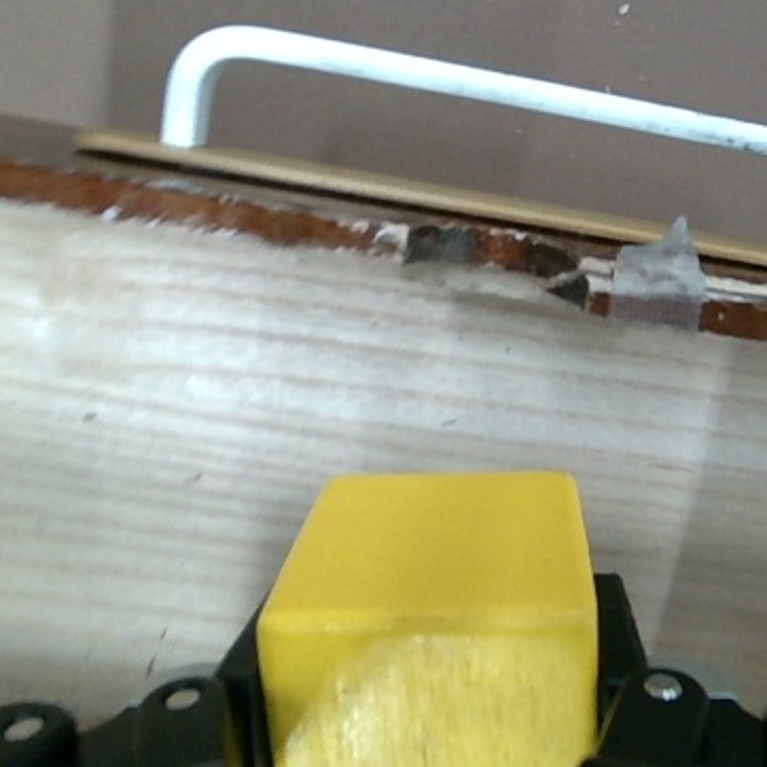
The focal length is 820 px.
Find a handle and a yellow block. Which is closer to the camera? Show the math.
Handle: at (202, 58), depth ≈ 19.0 cm
Yellow block: at (426, 623), depth ≈ 11.3 cm
Compare the depths: 11.3 < 19.0
Closer to the camera: yellow block
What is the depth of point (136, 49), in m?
0.324
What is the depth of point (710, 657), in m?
0.292
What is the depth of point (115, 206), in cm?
16.2
